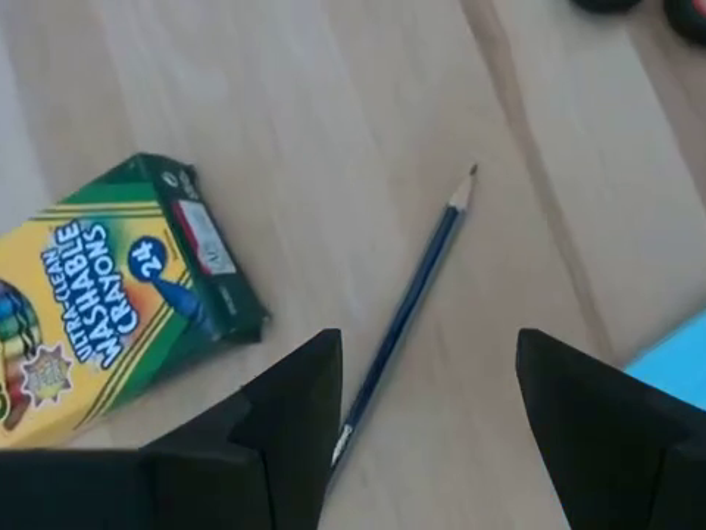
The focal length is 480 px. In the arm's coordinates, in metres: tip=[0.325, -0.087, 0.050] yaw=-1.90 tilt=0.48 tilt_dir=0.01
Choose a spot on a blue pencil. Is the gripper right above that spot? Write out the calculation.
Blue pencil: pixel (400, 321)
Where the gripper would land: (447, 341)
Error right in the image ≈ -0.017 m
Error up in the image ≈ 0.006 m
Image right, in the arm's axes = (cos(yaw), sin(yaw)) = (cos(-1.90), sin(-1.90)) = (-0.323, -0.946)
Image up, in the arm's axes = (-sin(yaw), cos(yaw)) = (0.946, -0.323)
Move = error right × image right + error up × image up = -0.017 × (-0.323, -0.946) + 0.006 × (0.946, -0.323) = (0.011, 0.014) m
Target = tip + move = (0.325, -0.087) + (0.011, 0.014) = (0.336, -0.073) m
Distance to move = √(0.011² + 0.014²) = 0.018 m
Lined up (within 0.02 m)? 0.018 < 0.02, so yes
